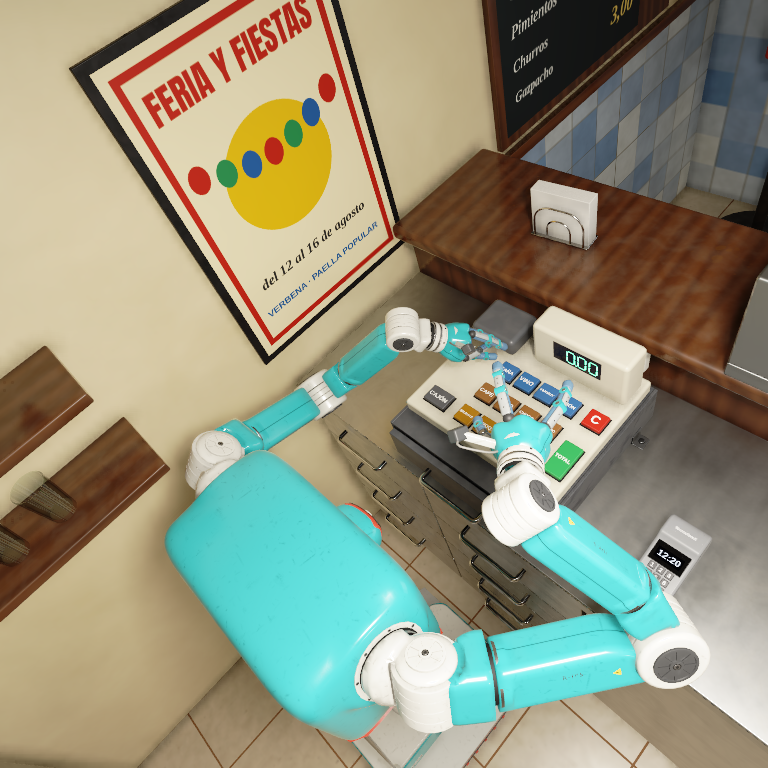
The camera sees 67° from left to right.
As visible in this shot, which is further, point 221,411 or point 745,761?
point 221,411

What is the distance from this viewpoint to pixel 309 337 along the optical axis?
5.234 ft

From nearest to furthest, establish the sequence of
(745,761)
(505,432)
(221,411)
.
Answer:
(505,432) → (745,761) → (221,411)

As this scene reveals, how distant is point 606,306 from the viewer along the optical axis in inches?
49.10

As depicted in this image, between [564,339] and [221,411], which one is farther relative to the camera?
[221,411]

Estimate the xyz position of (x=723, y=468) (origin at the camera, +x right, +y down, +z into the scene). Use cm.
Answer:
(69.9, 17.4, 119.8)

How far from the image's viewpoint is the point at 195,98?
3.521 ft

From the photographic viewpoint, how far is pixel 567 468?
1.119 metres

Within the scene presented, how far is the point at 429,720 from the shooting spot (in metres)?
0.753

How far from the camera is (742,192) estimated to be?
110.08 inches

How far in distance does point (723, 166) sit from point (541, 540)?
281.4 centimetres

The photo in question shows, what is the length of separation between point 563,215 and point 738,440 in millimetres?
616

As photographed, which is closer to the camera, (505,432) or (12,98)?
(505,432)

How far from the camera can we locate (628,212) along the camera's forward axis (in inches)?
55.01

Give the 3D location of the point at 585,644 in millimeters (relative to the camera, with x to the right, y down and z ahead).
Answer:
(260, 337, 752)

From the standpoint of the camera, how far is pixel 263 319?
143.5cm

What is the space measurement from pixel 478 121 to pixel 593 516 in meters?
1.134

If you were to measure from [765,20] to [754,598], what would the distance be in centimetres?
230.5

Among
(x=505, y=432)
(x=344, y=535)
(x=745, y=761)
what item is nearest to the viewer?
(x=505, y=432)

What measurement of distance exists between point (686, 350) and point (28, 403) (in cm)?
121.7

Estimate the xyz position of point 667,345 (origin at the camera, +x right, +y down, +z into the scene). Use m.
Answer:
(0.562, -0.076, 1.154)

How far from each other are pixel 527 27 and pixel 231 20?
913mm

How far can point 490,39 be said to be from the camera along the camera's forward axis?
4.979 ft
